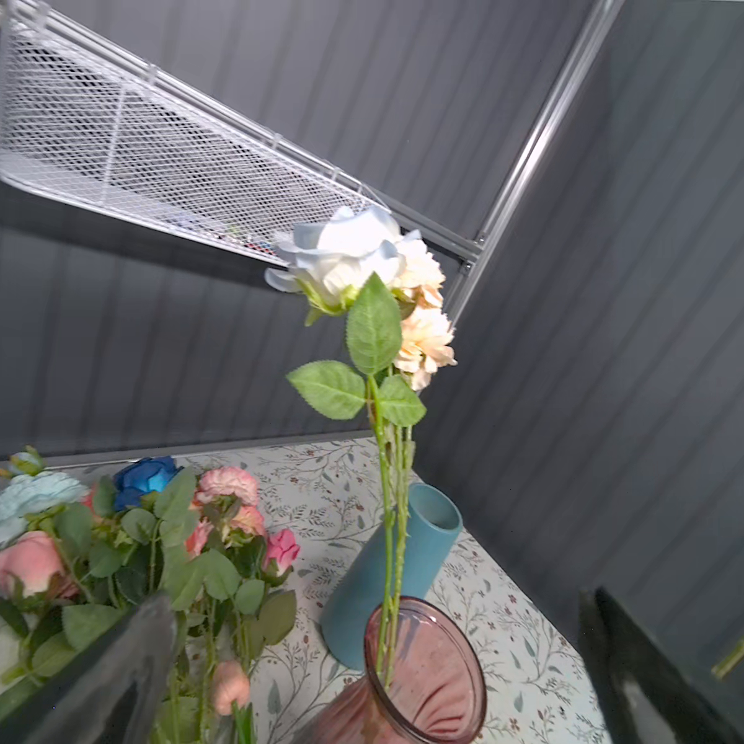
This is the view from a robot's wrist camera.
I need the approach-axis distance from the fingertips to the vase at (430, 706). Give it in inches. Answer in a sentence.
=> In the pointing direction, the distance still to close between the jaws and the vase at (430, 706) is 4.4 in.
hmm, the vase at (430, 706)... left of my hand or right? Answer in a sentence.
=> Aligning the TCP with the vase at (430, 706) requires a shift to the right.
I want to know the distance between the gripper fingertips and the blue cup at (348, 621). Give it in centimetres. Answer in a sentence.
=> The blue cup at (348, 621) lies roughly 44.9 cm from the fingertips.
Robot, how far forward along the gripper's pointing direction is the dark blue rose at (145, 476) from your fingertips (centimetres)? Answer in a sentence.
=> In the gripper's forward direction, the gap from the tips to the dark blue rose at (145, 476) measures 27.1 cm.
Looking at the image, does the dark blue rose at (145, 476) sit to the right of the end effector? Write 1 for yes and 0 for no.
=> 0
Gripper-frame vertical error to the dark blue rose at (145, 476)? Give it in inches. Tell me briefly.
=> Move 7.6 in down.
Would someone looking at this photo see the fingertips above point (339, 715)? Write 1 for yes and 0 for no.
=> 1.
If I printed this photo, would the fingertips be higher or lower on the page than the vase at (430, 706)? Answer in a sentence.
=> The fingertips are higher in the photo.
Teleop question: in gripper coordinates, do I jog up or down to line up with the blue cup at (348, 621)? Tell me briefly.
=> Shift down.
